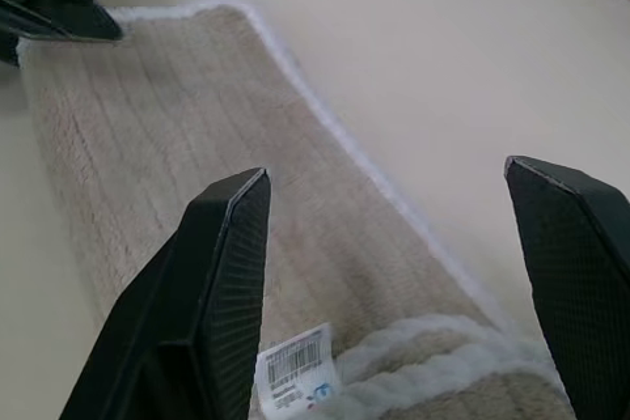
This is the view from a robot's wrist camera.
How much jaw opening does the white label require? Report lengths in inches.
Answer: 0.9 inches
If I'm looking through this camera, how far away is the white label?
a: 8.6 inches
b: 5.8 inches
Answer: b: 5.8 inches
